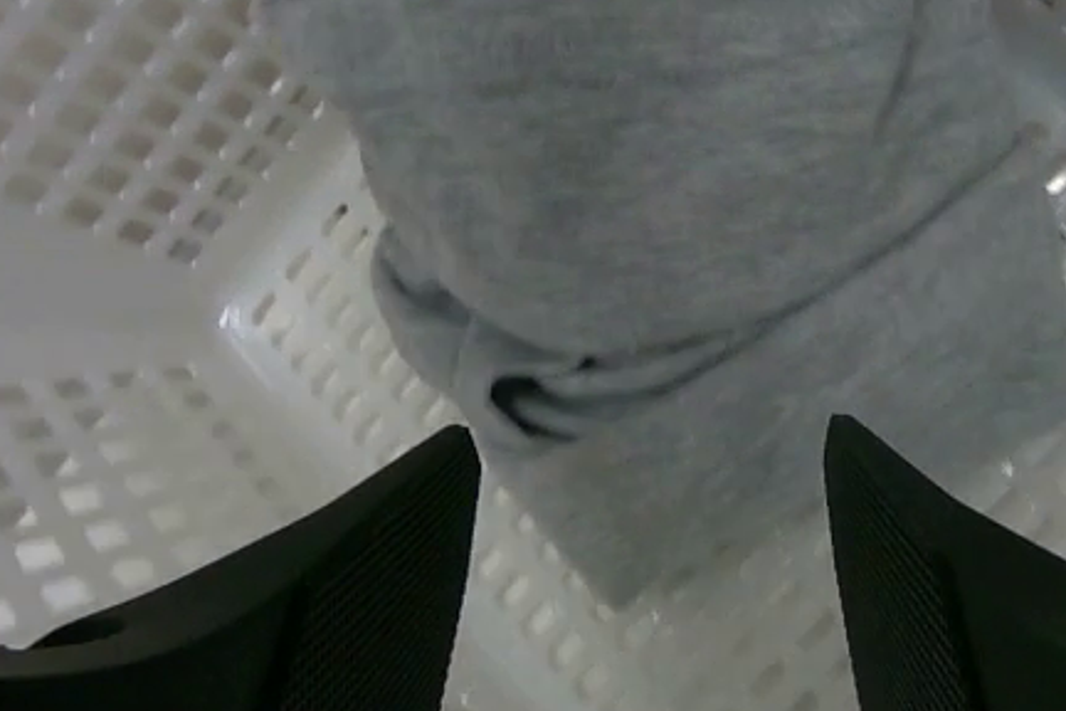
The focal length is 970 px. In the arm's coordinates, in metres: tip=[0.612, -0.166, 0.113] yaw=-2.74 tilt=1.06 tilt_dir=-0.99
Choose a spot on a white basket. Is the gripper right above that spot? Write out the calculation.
White basket: at (141, 364)
Spot straight below the gripper: (732, 450)
Offset right in the picture: about -0.150 m
Offset up in the picture: about 0.023 m
Picture right, in the arm's axes = (cos(yaw), sin(yaw)) = (cos(-2.74), sin(-2.74)) = (-0.920, -0.391)
Picture up, in the arm's axes = (-sin(yaw), cos(yaw)) = (0.391, -0.920)
Move = offset right * picture right + offset up * picture up = -0.150 * (-0.920, -0.391) + 0.023 * (0.391, -0.920) = (0.147, 0.037) m
Goal = tip + move = (0.612, -0.166) + (0.147, 0.037) = (0.759, -0.129) m
Length of the move = sqrt(0.147^2 + 0.037^2) = 0.152 m
Lined up (within 0.02 m)? 0.152 >= 0.02, so no
